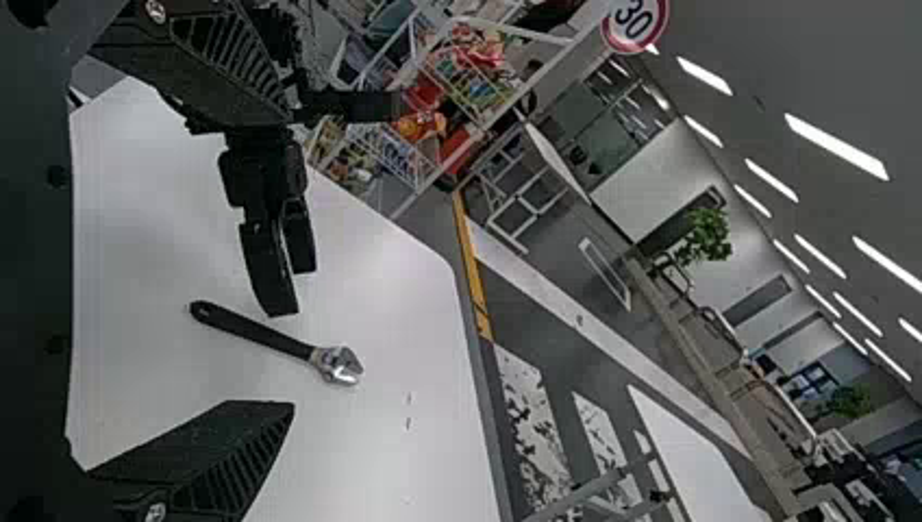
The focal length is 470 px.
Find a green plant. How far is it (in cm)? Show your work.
Location: (705, 246)
Opposite edges: (696, 209), (704, 260)
Span in the image = sqrt((704 - 696)^2 + (260 - 209)^2) = 52 px
Real span ≈ 81.2 cm
Distance from the camera = focal length * real span / span in the image = 470 * 81.2 / 52 = 733.9 cm
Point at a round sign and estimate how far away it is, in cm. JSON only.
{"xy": [636, 20], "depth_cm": 297.6}
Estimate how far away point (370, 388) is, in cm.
55.7
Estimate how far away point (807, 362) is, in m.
8.22
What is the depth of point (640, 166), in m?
7.01
